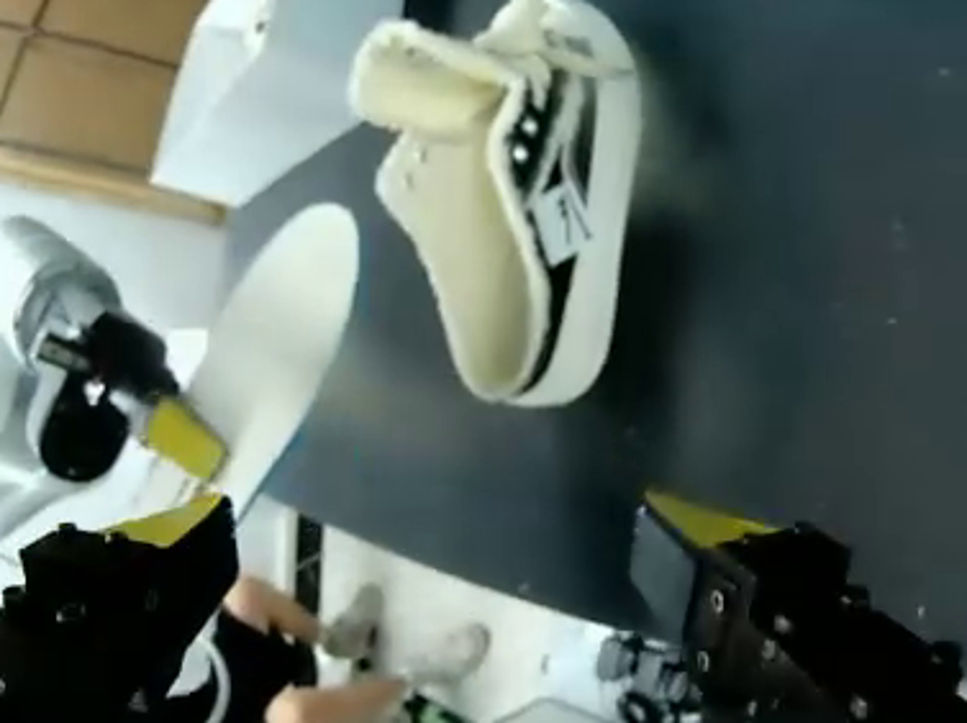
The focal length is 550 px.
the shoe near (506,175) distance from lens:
22.5 centimetres
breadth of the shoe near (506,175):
12.6 centimetres
